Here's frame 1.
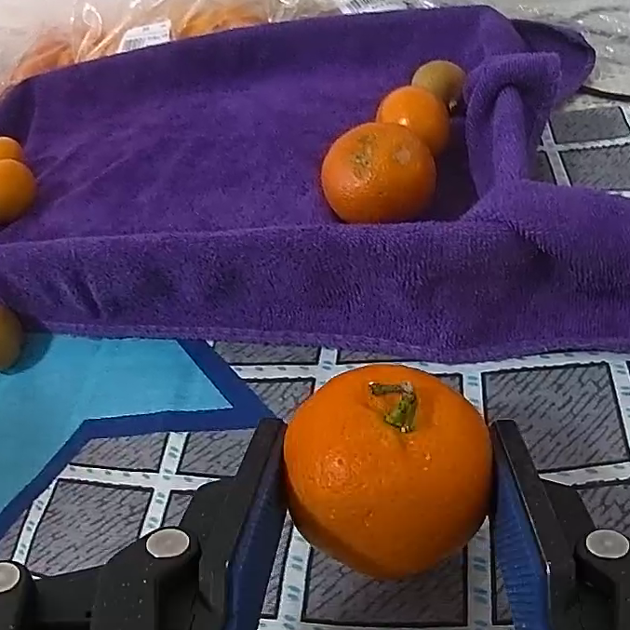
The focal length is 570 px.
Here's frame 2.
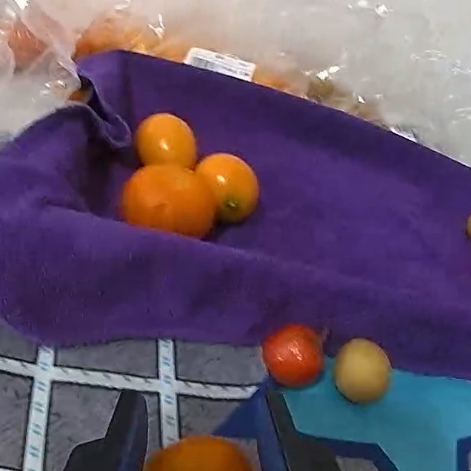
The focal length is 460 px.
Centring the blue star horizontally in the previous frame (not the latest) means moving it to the right.
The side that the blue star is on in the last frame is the right.
